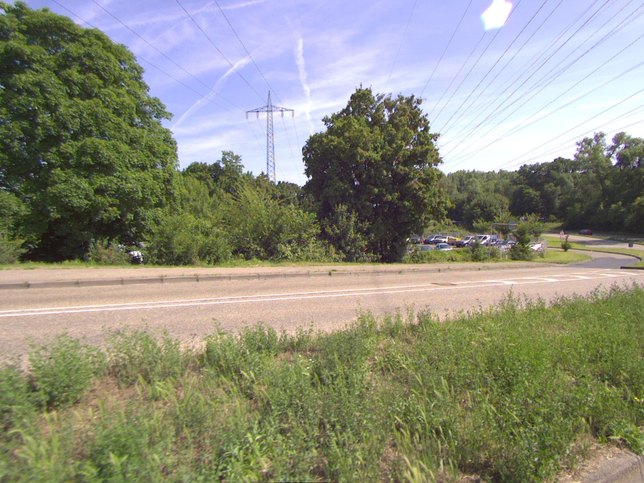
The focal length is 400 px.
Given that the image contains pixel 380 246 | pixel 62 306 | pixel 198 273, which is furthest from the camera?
pixel 380 246

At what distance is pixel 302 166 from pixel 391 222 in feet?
23.9

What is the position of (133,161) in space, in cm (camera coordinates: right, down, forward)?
(-761, -312, 1566)

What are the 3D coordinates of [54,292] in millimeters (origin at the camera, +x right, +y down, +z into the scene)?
(-5128, 943, 7332)

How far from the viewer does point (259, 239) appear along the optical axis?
62.8ft

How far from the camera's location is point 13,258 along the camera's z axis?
11.9 meters

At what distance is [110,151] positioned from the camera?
14.0m

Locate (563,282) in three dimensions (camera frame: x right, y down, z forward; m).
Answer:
(7.49, 1.23, 12.70)

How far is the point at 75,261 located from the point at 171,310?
822 cm

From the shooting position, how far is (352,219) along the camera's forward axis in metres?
21.8

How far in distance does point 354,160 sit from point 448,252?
38.1ft

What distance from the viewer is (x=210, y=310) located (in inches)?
231

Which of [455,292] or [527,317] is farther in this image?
[455,292]

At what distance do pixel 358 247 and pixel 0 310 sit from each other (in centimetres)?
1790

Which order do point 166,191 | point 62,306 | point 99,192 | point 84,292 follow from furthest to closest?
point 166,191 > point 99,192 > point 84,292 > point 62,306

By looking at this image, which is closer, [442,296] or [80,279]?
[442,296]

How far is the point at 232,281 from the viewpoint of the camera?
33.4ft

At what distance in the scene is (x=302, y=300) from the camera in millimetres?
7089

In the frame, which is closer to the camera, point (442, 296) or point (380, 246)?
point (442, 296)

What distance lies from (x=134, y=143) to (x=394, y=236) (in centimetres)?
1525

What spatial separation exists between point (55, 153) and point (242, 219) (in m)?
8.23

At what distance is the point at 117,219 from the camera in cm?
1578

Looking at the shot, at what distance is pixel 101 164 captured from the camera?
14.1m
